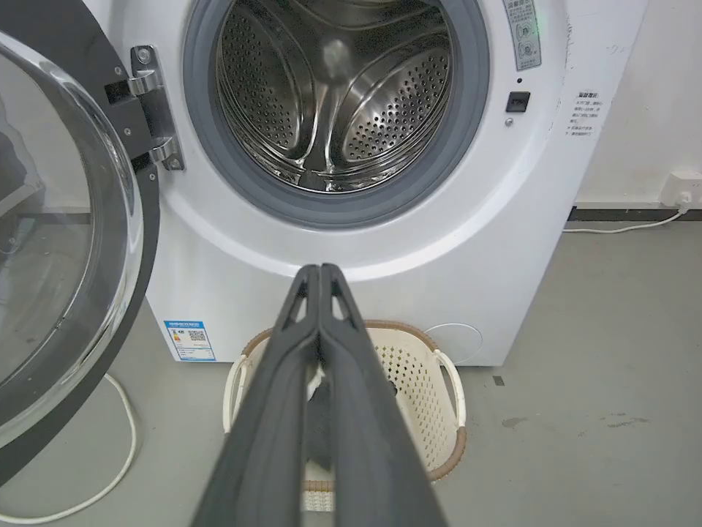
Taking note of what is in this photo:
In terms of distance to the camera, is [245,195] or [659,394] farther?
[659,394]

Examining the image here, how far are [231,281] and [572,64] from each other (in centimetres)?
49.8

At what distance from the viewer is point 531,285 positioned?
1.775 ft

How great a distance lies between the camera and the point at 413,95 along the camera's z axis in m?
0.435

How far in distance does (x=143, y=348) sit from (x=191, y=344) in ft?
0.594

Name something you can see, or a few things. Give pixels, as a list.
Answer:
- white cable (133, 439)

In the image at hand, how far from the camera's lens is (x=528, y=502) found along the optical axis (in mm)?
518

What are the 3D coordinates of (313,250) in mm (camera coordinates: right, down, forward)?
(-56, -18, 520)

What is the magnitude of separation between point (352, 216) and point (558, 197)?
0.259m

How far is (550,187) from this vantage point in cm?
44.2

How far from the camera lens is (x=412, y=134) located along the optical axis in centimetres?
45.1

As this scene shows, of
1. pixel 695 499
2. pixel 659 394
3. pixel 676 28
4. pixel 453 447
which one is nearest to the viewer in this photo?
pixel 453 447

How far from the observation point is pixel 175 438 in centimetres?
57.5

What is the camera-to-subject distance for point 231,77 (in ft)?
1.360

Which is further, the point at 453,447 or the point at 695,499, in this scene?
the point at 695,499

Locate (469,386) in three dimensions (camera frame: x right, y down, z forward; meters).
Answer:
(0.215, 0.225, 0.667)

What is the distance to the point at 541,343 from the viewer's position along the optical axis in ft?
2.449

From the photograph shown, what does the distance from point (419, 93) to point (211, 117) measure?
25.1 cm
